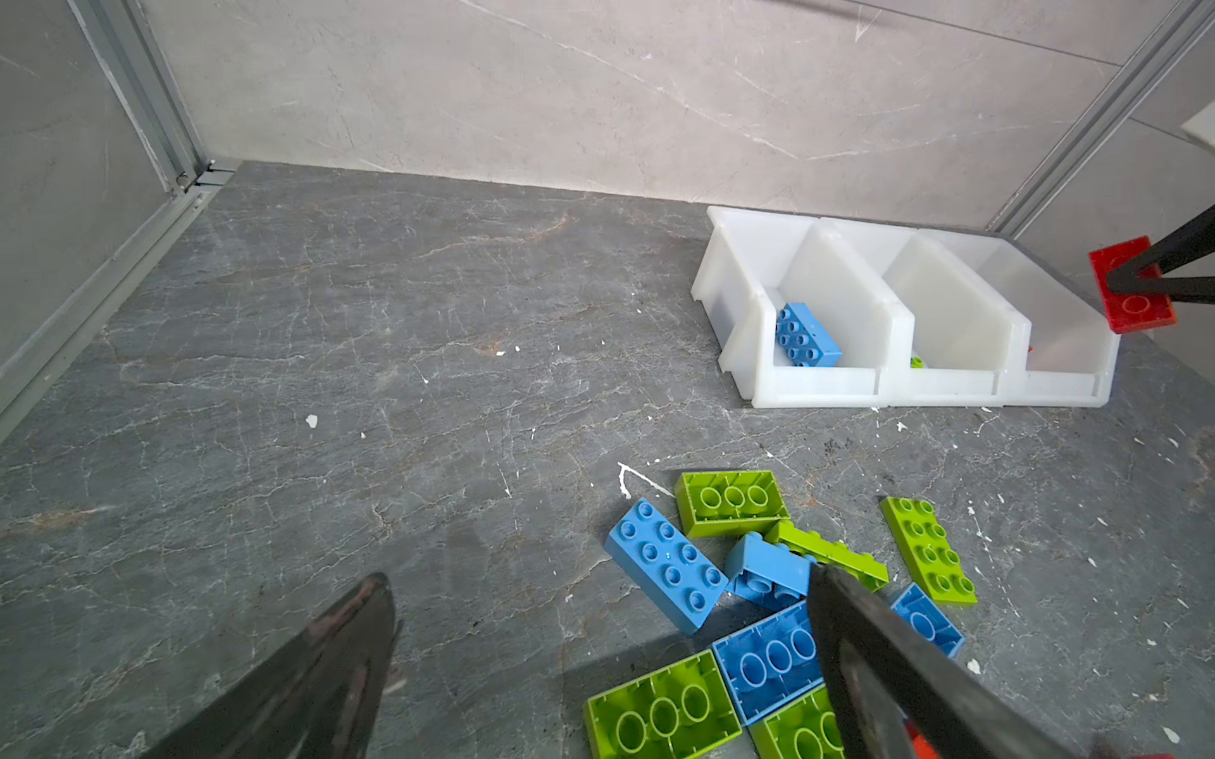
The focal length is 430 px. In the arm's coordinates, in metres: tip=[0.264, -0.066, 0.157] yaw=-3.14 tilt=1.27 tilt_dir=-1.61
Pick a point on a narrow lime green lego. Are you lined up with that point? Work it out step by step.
Narrow lime green lego: at (668, 715)
Going straight down, the gripper lands at: (555, 723)
Gap right in the picture ≈ 0.050 m
Gap up in the picture ≈ 0.001 m
Picture right, in the arm's axes = (cos(yaw), sin(yaw)) = (cos(-3.14), sin(-3.14)) = (-1.000, -0.002)
Picture up, in the arm's axes = (-sin(yaw), cos(yaw)) = (0.002, -1.000)
Move = gap right * picture right + gap up * picture up = 0.050 * (-1.000, -0.002) + 0.001 * (0.002, -1.000) = (-0.050, -0.001) m
New position = tip + move = (0.264, -0.066) + (-0.050, -0.001) = (0.214, -0.067) m
Length of the move = sqrt((-0.050)^2 + (-0.001)^2) = 0.050 m
Lined up (within 0.02 m)? 0.050 >= 0.02, so no
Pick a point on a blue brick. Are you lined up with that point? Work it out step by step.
Blue brick: at (647, 546)
Going straight down, the gripper lands at: (555, 723)
Gap right in the picture ≈ 0.043 m
Gap up in the picture ≈ 0.070 m
Picture right, in the arm's axes = (cos(yaw), sin(yaw)) = (cos(-3.14), sin(-3.14)) = (-1.000, -0.002)
Picture up, in the arm's axes = (-sin(yaw), cos(yaw)) = (0.002, -1.000)
Move = gap right * picture right + gap up * picture up = 0.043 * (-1.000, -0.002) + 0.070 * (0.002, -1.000) = (-0.043, -0.070) m
New position = tip + move = (0.264, -0.066) + (-0.043, -0.070) = (0.221, -0.136) m
Length of the move = sqrt((-0.043)^2 + (-0.070)^2) = 0.082 m
Lined up (within 0.02 m)? 0.082 >= 0.02, so no
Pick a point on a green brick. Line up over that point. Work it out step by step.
Green brick: at (728, 501)
Going straight down, the gripper lands at: (555, 723)
Gap right in the picture ≈ 0.097 m
Gap up in the picture ≈ 0.100 m
Picture right, in the arm's axes = (cos(yaw), sin(yaw)) = (cos(-3.14), sin(-3.14)) = (-1.000, -0.002)
Picture up, in the arm's axes = (-sin(yaw), cos(yaw)) = (0.002, -1.000)
Move = gap right * picture right + gap up * picture up = 0.097 * (-1.000, -0.002) + 0.100 * (0.002, -1.000) = (-0.097, -0.100) m
New position = tip + move = (0.264, -0.066) + (-0.097, -0.100) = (0.167, -0.166) m
Length of the move = sqrt((-0.097)^2 + (-0.100)^2) = 0.139 m
Lined up before moving (within 0.02 m)? 0.139 >= 0.02, so no
